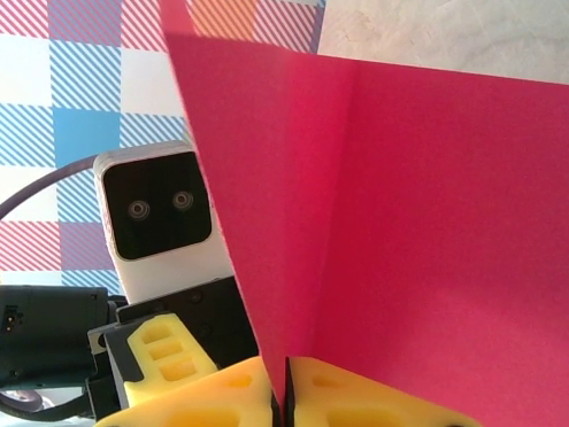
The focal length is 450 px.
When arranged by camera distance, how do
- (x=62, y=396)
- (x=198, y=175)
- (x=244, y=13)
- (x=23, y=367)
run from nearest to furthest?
1. (x=198, y=175)
2. (x=23, y=367)
3. (x=62, y=396)
4. (x=244, y=13)

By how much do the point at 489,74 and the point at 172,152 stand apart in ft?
0.76

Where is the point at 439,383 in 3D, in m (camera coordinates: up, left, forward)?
(-0.062, -0.056, 0.166)

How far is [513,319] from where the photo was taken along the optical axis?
16.1 centimetres

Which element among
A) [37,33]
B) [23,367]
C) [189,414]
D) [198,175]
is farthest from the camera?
[37,33]

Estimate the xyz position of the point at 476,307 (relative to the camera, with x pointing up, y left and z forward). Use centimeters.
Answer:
(-3.3, -6.8, 16.2)

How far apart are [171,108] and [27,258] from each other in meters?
0.30

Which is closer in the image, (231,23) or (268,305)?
(268,305)

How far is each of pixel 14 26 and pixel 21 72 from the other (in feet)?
0.18

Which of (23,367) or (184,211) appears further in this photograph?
(23,367)

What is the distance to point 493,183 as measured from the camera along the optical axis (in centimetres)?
15.4

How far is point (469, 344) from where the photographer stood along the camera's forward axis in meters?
0.16

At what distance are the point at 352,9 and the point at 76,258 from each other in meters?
0.51

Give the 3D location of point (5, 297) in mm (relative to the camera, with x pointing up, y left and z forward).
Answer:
(-44, 144, 229)

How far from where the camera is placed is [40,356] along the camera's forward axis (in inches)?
8.79

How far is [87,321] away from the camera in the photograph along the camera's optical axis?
23.6 centimetres

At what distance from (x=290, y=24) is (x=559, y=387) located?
22.76 inches

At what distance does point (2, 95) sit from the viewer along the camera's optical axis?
56.3cm

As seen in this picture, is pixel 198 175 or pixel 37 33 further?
pixel 37 33

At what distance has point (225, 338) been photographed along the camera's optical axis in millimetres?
194

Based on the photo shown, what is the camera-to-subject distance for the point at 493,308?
0.16 m

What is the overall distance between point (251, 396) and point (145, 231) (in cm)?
12.5

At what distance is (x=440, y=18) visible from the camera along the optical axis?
0.35 meters
